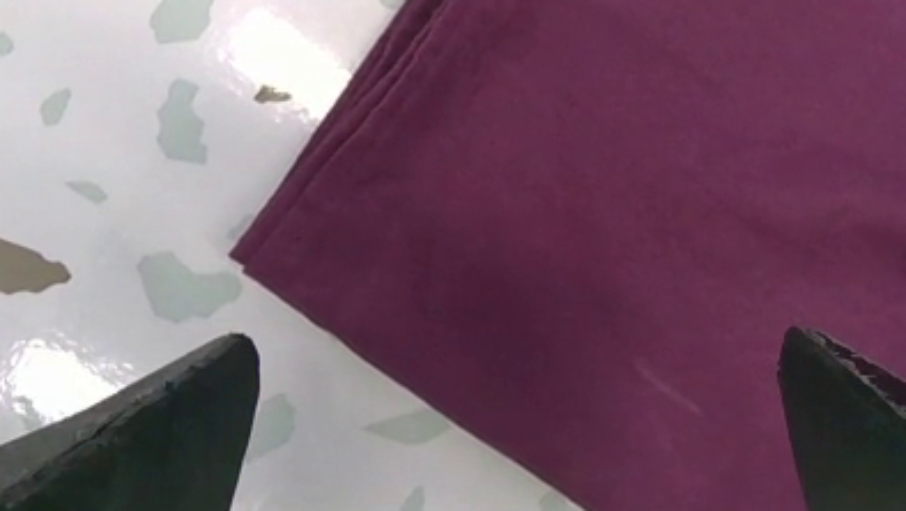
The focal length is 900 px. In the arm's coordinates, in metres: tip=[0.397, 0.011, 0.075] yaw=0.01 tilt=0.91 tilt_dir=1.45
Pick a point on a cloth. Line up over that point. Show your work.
Cloth: at (858, 17)
Where the gripper would land: (485, 318)
Error right in the picture ≈ 0.095 m
Error up in the picture ≈ 0.075 m
Picture right, in the arm's axes = (cos(yaw), sin(yaw)) = (cos(0.01), sin(0.01)) = (1.000, 0.010)
Picture up, in the arm's axes = (-sin(yaw), cos(yaw)) = (-0.010, 1.000)
Move = error right × picture right + error up × picture up = 0.095 × (1.000, 0.010) + 0.075 × (-0.010, 1.000) = (0.094, 0.076) m
New position = tip + move = (0.397, 0.011) + (0.094, 0.076) = (0.491, 0.087) m
Distance to move = √(0.094² + 0.076²) = 0.121 m
Lined up to begin with (within 0.02 m)? 0.121 ≥ 0.02, so no
